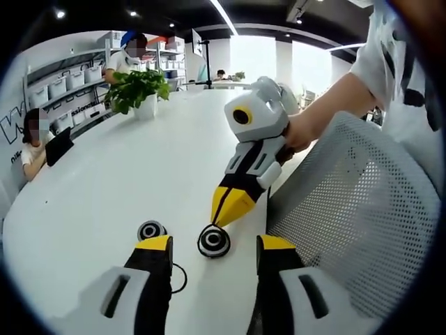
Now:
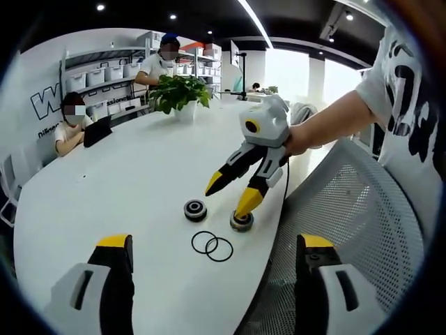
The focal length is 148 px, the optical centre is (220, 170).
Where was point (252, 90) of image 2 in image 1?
[218, 78]
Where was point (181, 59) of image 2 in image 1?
[143, 56]
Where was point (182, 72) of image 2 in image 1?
[145, 69]
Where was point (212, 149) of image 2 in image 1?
[173, 146]
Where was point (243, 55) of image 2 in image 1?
[206, 43]
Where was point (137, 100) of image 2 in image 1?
[101, 105]
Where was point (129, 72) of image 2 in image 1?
[90, 76]
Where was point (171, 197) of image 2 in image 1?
[125, 217]
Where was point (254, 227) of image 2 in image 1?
[233, 247]
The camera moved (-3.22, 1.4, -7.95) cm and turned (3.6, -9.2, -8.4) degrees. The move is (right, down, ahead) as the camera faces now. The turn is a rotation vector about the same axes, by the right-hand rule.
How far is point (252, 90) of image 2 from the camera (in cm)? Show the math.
In image 1: (218, 78)
Lens distortion: too large to triangulate
Estimated depth: about 370.7 cm
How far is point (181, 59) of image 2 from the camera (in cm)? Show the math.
In image 1: (143, 56)
Lens distortion: too large to triangulate
Estimated depth: about 283.9 cm
